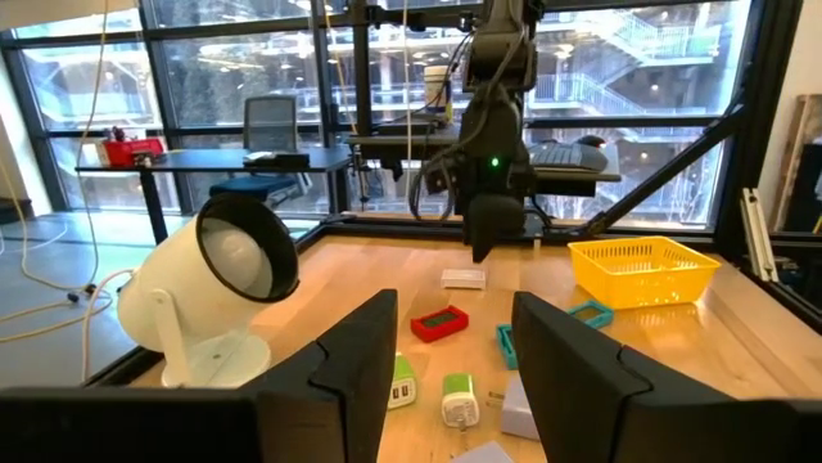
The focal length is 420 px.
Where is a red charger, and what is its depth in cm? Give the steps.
Pixel: (432, 327)
Endpoints: (414, 333), (466, 314)
Size in pixels = sqrt((466 - 414)^2 + (333 - 314)^2) = 55 px
Physical size: about 6.7 cm
Distance = focal length * physical size / size in pixels = 420 * 6.7 / 55 = 51.2 cm
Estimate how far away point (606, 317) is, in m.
0.49
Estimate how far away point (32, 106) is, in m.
3.64
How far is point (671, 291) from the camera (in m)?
0.52
